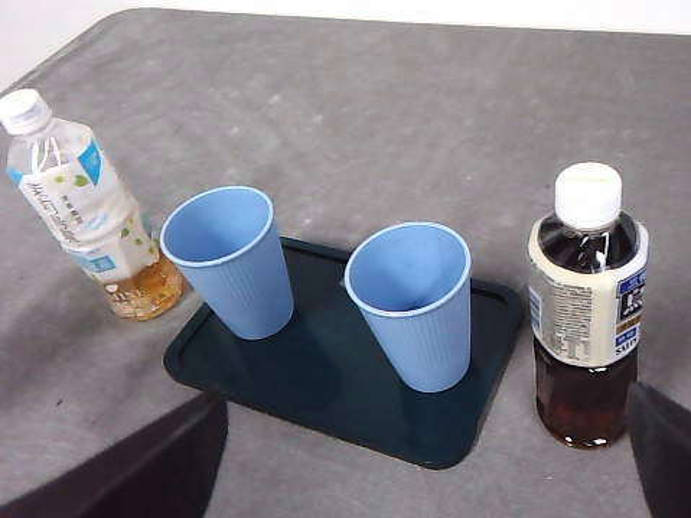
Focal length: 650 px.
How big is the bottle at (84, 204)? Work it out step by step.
Real span ≈ 20.7 cm
Edge pixels: (10, 92), (158, 315)
Span in pixels = √((158 - 10)² + (315 - 92)²) = 268 px
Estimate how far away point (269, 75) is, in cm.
80.7
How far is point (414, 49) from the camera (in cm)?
80.3
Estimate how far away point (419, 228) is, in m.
0.445
